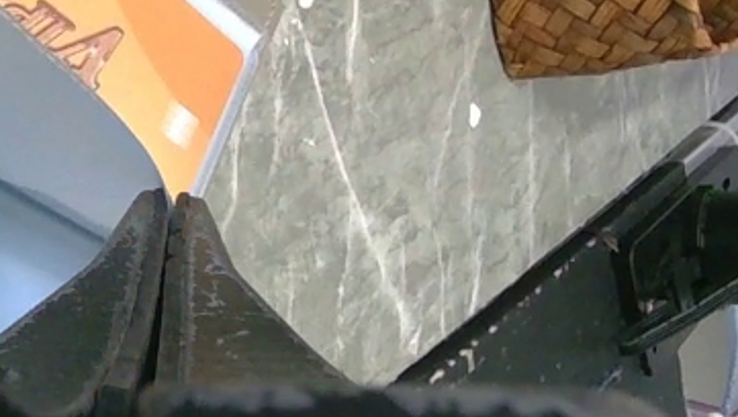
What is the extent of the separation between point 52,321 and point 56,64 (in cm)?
10.8

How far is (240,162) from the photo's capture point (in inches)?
10.17

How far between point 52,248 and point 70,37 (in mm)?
46

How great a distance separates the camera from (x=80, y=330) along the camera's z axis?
86 millimetres

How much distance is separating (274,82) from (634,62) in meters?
0.161

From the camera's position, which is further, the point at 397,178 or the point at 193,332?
the point at 397,178

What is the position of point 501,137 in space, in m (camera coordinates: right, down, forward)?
(0.054, -0.030, 0.384)

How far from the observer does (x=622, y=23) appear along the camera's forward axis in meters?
0.351

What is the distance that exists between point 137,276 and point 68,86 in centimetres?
9.6

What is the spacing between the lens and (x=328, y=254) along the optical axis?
291 mm

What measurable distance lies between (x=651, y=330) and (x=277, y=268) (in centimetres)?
26.0

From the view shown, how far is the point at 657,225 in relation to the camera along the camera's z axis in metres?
0.488

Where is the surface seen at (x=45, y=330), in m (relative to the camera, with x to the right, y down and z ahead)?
(-0.032, 0.012, 0.086)

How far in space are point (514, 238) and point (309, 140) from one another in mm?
136

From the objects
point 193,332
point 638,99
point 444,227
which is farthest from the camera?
point 638,99

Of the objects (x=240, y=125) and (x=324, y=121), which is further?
(x=324, y=121)

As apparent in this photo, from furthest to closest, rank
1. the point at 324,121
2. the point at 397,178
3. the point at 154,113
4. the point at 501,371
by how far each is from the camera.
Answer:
1. the point at 501,371
2. the point at 397,178
3. the point at 324,121
4. the point at 154,113

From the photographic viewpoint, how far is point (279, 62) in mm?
273

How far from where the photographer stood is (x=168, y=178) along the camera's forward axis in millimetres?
209

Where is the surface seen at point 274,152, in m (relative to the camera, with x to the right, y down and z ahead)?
(-0.029, -0.017, 0.271)

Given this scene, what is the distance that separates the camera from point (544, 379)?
0.404 m

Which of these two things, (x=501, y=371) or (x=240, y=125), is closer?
(x=240, y=125)

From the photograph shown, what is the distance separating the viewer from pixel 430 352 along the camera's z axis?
340mm
